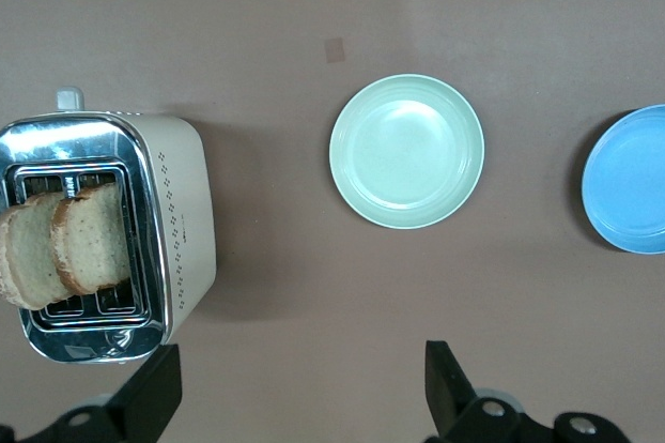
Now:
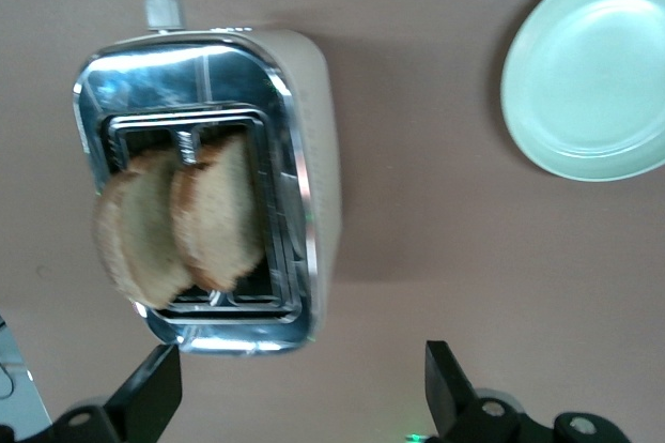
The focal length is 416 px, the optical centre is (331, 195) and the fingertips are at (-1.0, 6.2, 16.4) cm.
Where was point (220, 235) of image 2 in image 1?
[89, 251]
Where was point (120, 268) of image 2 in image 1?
[3, 271]
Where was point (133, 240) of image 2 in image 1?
[18, 252]
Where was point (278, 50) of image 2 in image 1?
[143, 125]
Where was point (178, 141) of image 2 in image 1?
[65, 184]
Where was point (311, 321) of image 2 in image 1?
[162, 329]
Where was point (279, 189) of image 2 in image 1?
[137, 219]
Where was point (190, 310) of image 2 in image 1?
[65, 320]
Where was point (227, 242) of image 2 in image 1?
[95, 258]
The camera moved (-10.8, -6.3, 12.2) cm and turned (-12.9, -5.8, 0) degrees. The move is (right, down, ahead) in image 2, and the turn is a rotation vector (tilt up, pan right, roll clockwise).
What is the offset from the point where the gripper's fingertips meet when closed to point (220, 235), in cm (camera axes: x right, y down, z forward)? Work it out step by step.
In image 1: (89, 251)
Lens distortion: small
Without the rotation = (89, 251) rotated by (12.9, 5.8, 0) degrees = (143, 156)
Disparity in y = 156 - 235 = -79 px
Pixels from centre = 156 - 195 = -39 px
Depth = (focal length × move down - pixels from centre × move ahead) / disparity = (416 × (-6.3) - (-39) × 12.2) / (-79) = (-2620.8 - (-475.8)) / (-79) = -2145 / (-79) = 27.2 cm
Right of the camera = (x - centre x) × depth / focal length = (220 - 331) × 27.2 / 416 = -7.3 cm
Down from the camera = (y - centre y) × depth / focal length = (235 - 195) × 27.2 / 416 = 2.6 cm
From the fingertips = (right, down, depth) - fingertips = (-7.3, 2.6, 27.2) - (-1.0, 6.2, 16.4) = (-6.3, -3.6, 10.8) cm
Is that point where the fingertips would close? no
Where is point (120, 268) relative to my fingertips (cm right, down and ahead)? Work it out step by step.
In image 1: (3, 271)
Lens distortion: small
Without the rotation = (3, 271) rotated by (12.9, 5.8, 0) degrees = (71, 174)
Disparity in y = 174 - 268 = -94 px
Pixels from centre = 174 - 195 = -21 px
Depth = (focal length × move down - pixels from centre × move ahead) / disparity = (416 × (-6.3) - (-21) × 12.2) / (-94) = (-2620.8 - (-256.2)) / (-94) = -2364.6 / (-94) = 25.2 cm
Right of the camera ≈ -13.0 cm
Down from the camera ≈ 4.4 cm
From the fingertips = (right, down, depth) - fingertips = (-13.0, 4.4, 25.2) - (-1.0, 6.2, 16.4) = (-12.0, -1.8, 8.8) cm
Is that point where the fingertips would close? no
